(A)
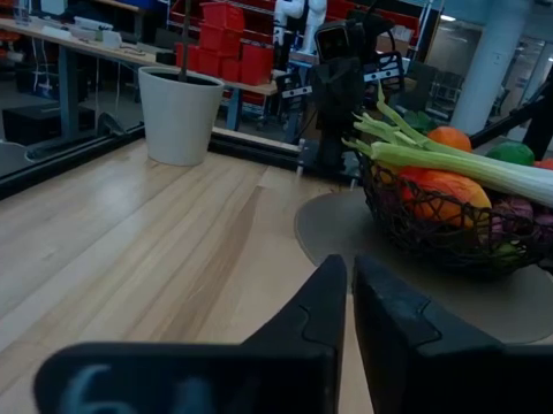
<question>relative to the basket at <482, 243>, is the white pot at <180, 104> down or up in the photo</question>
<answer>up</answer>
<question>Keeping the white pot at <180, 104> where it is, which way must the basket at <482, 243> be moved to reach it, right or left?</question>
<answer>left</answer>
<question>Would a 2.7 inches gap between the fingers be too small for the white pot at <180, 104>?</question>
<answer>Yep.</answer>
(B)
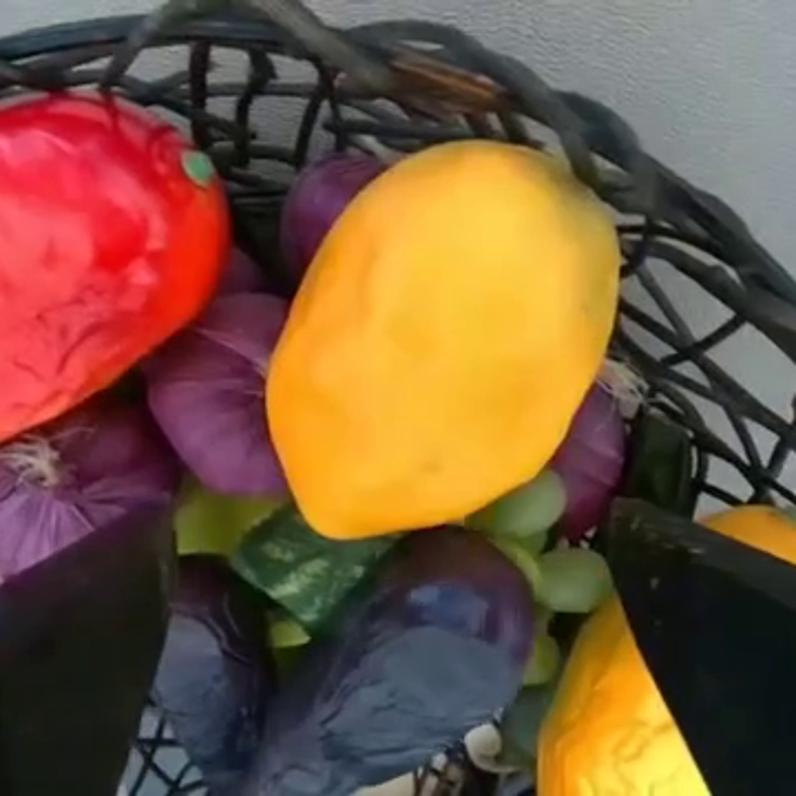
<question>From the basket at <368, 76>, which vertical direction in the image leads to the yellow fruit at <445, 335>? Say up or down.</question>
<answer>down</answer>
